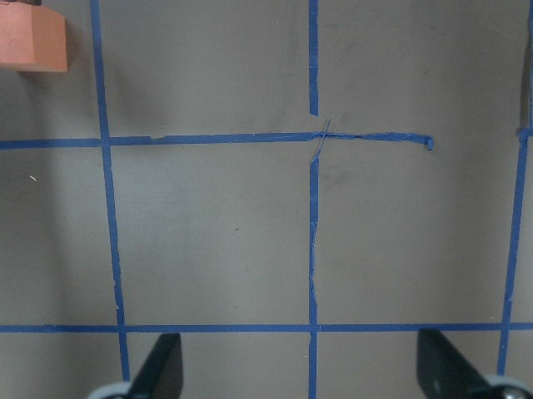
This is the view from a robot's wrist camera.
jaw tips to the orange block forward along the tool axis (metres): 0.24
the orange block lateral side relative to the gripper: left
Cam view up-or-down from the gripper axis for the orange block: up
